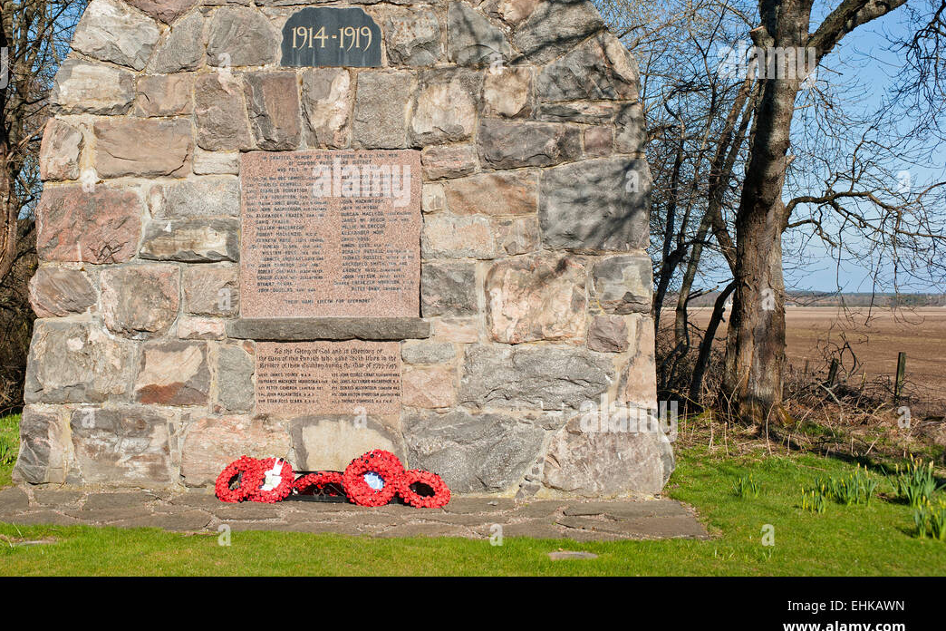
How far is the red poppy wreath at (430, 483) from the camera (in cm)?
503.1
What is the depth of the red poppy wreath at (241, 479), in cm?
510.9
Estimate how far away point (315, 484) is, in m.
5.113
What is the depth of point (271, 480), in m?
5.094
